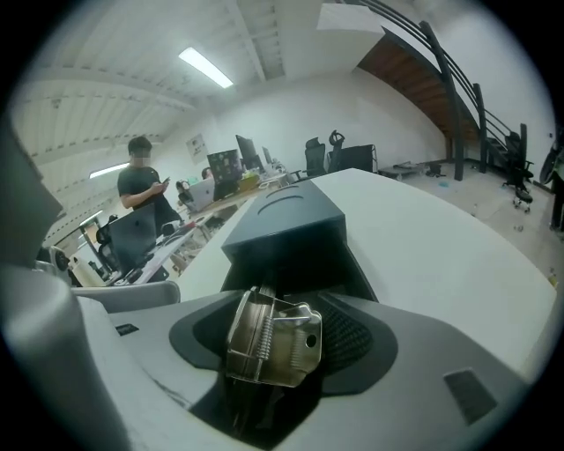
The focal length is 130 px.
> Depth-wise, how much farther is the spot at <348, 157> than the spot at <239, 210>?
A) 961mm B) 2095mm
B
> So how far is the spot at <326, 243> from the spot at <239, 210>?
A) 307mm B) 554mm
B
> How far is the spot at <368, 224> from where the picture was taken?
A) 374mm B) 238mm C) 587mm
B
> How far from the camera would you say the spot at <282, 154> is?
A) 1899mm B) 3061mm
B
